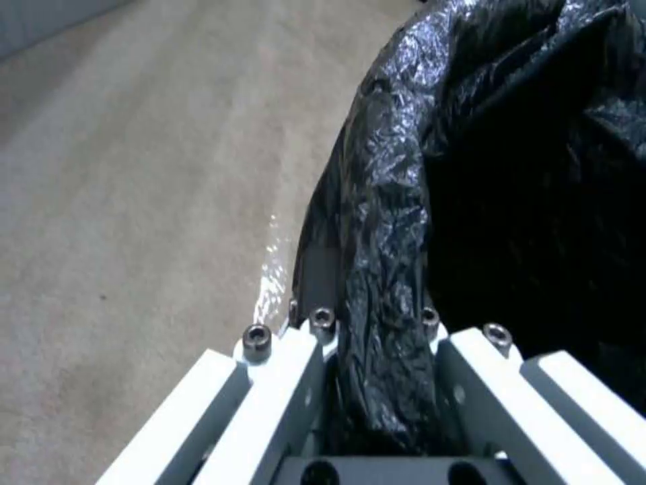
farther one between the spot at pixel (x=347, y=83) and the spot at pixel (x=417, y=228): The spot at pixel (x=347, y=83).
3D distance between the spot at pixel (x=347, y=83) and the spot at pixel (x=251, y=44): 29.6 centimeters.
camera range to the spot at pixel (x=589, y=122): 17.6 centimeters.
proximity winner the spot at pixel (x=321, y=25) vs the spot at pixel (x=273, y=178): The spot at pixel (x=273, y=178).
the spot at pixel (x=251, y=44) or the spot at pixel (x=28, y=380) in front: The spot at pixel (x=28, y=380).
